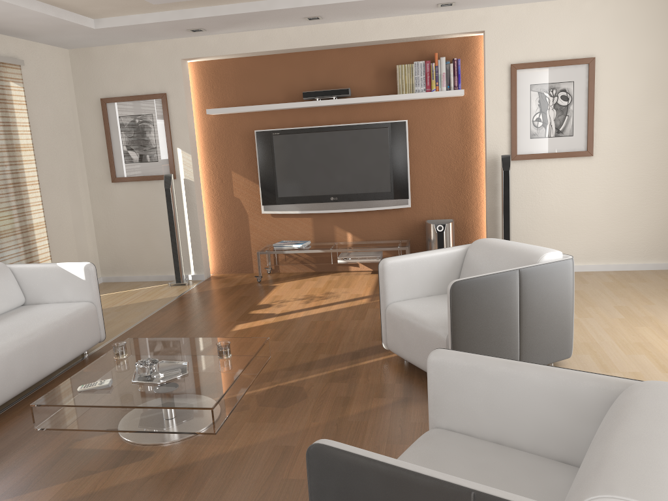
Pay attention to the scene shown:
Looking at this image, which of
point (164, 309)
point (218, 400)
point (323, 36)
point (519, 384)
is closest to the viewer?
point (519, 384)

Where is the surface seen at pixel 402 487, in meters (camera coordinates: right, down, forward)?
(0.16, 0.55, 1.35)

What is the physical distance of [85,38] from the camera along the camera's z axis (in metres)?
5.55

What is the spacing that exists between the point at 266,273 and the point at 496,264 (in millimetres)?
3338

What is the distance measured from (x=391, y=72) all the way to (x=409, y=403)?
3753 millimetres

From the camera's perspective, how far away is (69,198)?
5994 millimetres

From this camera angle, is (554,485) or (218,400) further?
(218,400)

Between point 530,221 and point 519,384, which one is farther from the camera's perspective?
point 530,221

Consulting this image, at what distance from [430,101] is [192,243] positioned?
292cm

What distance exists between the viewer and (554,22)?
17.2 feet

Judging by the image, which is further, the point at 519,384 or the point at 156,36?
the point at 156,36

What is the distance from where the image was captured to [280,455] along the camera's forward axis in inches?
105

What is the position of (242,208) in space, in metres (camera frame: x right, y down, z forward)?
(-1.01, -0.46, 6.35)

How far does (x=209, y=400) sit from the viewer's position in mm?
2614

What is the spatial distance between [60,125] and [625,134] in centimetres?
550

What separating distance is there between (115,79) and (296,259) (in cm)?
266

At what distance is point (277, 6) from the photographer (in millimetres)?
4840

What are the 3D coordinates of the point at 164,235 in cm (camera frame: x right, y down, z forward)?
(-185, -16, 629)

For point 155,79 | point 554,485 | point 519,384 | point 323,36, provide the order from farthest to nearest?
point 155,79
point 323,36
point 519,384
point 554,485

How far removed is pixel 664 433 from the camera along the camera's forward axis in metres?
1.34

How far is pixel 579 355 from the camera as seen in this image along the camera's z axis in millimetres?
3607

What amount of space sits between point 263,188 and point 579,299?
3288 millimetres

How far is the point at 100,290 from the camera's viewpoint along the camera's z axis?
6121 millimetres
